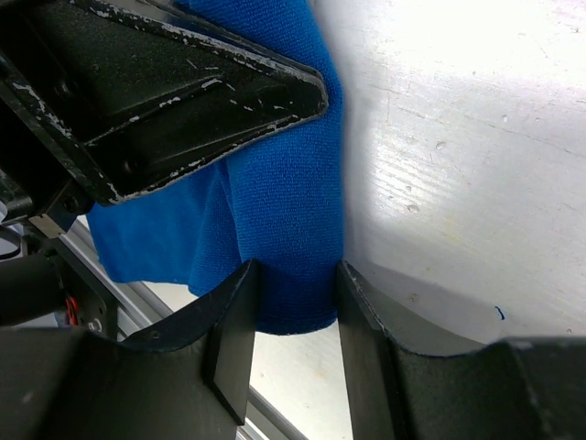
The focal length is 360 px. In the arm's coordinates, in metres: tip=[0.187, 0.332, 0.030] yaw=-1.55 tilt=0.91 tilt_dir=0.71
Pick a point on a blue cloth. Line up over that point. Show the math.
Blue cloth: at (265, 203)
Where the gripper would land: (297, 269)
Gap right in the picture ≈ -0.005 m
Gap up in the picture ≈ 0.028 m
Picture right, in the arm's axes = (cos(yaw), sin(yaw)) = (cos(-1.55), sin(-1.55)) = (0.021, -1.000)
Picture up, in the arm's axes = (-sin(yaw), cos(yaw)) = (1.000, 0.021)
Move = gap right * picture right + gap up * picture up = -0.005 * (0.021, -1.000) + 0.028 * (1.000, 0.021) = (0.028, 0.006) m
Target = tip + move = (0.187, 0.332) + (0.028, 0.006) = (0.215, 0.338) m
Distance to move = sqrt(0.028^2 + 0.006^2) = 0.029 m
Lined up to begin with (within 0.02 m)? 0.029 >= 0.02, so no
